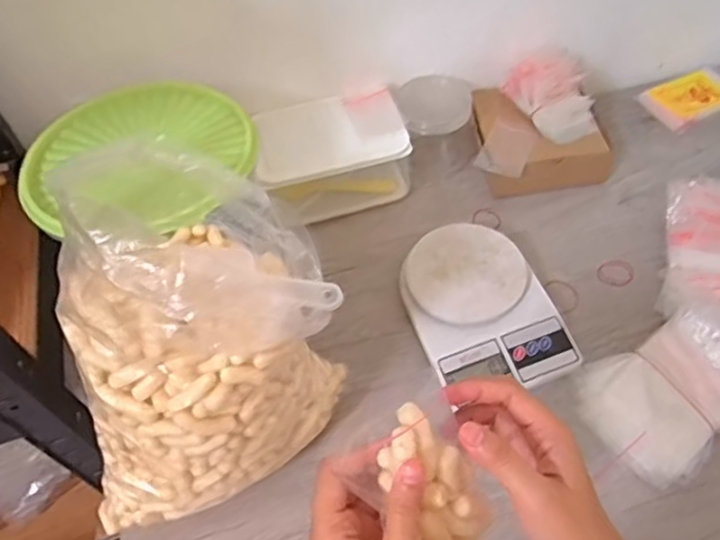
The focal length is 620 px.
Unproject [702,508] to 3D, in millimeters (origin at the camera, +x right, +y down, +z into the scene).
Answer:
(331, 230, 555)

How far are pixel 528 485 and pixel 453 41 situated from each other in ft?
2.103

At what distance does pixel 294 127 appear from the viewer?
0.793m

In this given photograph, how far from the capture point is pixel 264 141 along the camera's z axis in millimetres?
783

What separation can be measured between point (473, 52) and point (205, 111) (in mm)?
367

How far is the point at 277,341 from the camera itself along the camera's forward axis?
0.454 meters

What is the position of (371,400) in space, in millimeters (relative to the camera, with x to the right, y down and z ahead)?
(18, 134, 642)

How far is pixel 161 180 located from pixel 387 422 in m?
0.304

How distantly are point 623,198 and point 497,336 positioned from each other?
304 mm

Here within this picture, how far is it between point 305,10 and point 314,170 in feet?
0.591

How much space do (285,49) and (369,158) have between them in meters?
0.162

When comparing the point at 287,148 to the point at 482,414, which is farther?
the point at 287,148

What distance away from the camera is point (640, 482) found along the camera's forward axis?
1.795 ft

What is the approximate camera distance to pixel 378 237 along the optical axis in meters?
0.783

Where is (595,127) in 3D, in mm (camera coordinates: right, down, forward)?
(314, -187, 772)

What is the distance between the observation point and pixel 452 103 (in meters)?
0.812

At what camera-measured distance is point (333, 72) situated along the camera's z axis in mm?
791

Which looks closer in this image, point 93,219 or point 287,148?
point 93,219

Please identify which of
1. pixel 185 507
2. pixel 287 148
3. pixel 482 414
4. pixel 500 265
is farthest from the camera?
pixel 287 148

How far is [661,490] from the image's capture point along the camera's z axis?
0.540 metres

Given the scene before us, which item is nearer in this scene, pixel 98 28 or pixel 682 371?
pixel 682 371

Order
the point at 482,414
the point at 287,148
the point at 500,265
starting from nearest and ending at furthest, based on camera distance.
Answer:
the point at 482,414
the point at 500,265
the point at 287,148

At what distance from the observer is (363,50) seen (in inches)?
30.56
